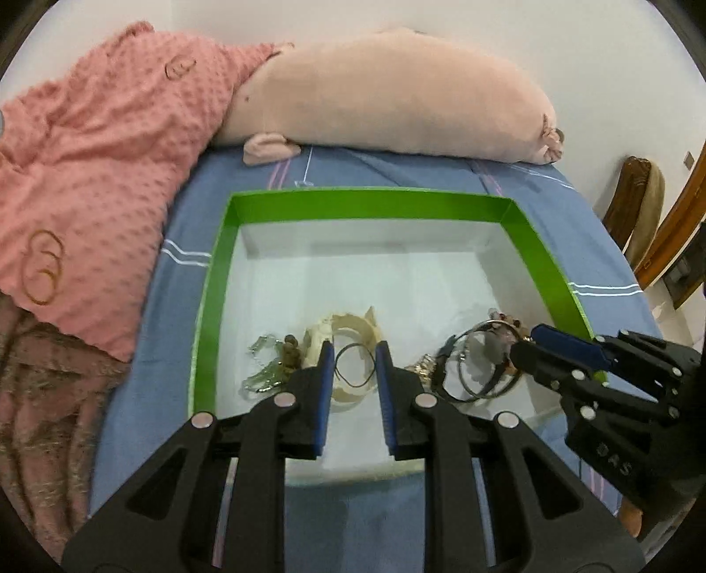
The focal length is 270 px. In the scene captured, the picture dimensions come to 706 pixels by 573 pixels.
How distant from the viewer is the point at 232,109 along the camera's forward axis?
1.074 feet

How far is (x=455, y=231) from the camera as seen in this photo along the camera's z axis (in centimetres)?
26.7

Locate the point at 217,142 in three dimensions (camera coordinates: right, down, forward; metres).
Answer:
(-0.223, -0.229, 0.364)

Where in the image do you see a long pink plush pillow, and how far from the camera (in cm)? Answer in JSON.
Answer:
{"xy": [388, 97], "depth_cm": 32.2}

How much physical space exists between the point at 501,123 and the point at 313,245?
0.370 metres

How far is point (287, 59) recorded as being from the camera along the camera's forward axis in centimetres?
32.7

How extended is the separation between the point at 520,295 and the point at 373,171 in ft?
0.836

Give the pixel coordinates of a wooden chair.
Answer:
[636,207]

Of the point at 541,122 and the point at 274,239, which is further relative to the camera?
the point at 541,122

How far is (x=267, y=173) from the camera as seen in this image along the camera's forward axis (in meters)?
0.349

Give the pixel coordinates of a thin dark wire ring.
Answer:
(353, 366)

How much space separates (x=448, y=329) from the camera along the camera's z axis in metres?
0.227

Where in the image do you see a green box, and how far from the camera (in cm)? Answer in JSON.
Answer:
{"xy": [212, 282], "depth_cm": 15.8}

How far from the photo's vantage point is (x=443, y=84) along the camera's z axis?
0.312 metres

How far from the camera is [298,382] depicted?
9.1cm

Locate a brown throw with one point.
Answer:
(40, 397)

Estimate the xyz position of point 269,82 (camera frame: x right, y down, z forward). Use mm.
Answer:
(-129, -306, 320)

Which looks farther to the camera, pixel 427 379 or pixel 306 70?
pixel 306 70

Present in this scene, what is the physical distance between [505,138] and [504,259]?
0.255 metres

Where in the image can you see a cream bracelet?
(358, 326)

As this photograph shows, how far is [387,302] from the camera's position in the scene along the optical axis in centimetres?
23.9

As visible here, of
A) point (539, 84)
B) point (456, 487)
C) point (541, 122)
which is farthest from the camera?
point (539, 84)

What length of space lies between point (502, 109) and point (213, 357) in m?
0.501
